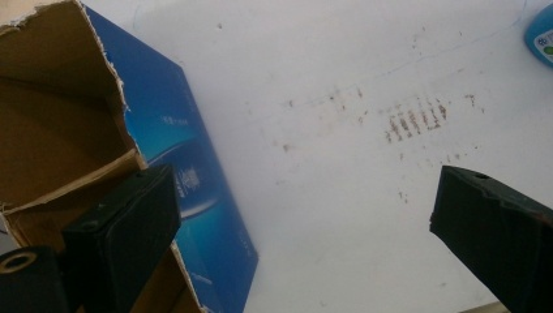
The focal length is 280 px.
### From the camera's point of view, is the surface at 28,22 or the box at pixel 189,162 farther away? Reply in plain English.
The farther one is the box at pixel 189,162.

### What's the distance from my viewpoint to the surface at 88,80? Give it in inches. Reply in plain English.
Somewhere near 10.4 inches.

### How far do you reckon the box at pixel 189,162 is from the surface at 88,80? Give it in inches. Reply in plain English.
Roughly 5.1 inches.

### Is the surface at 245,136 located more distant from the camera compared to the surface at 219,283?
yes

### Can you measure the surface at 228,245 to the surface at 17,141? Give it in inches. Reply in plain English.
Around 7.2 inches, point to point.

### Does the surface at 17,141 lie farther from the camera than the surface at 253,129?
no

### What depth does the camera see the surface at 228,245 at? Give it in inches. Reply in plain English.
I'd estimate 10.5 inches.

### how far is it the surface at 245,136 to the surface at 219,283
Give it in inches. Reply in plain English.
I'd say 6.6 inches.

